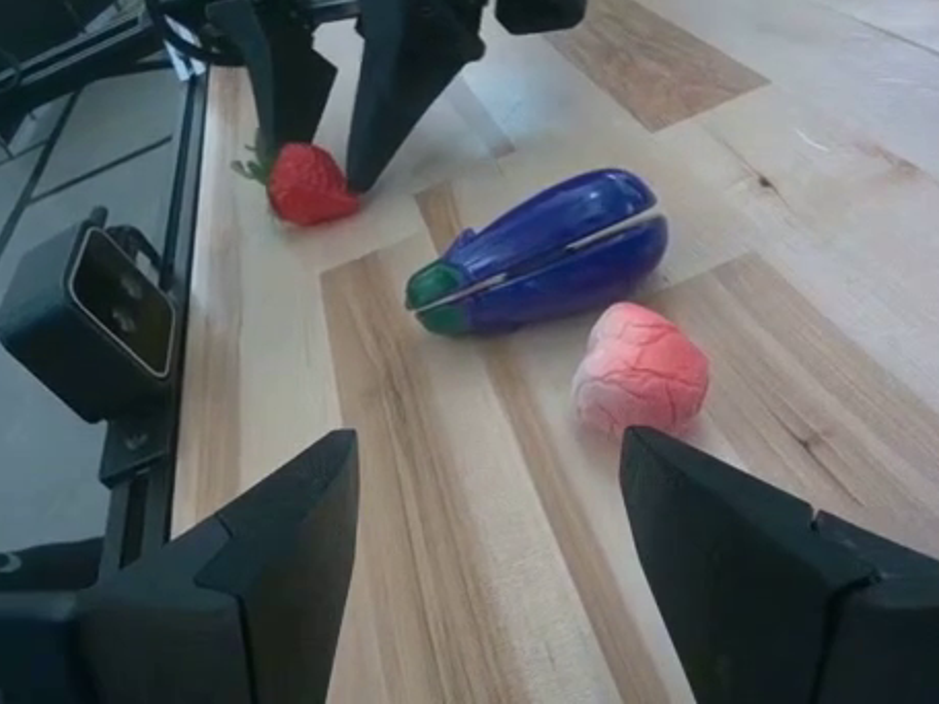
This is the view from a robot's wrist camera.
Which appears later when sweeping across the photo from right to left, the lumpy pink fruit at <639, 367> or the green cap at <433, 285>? the green cap
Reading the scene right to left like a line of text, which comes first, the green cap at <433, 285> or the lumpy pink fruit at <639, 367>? the lumpy pink fruit
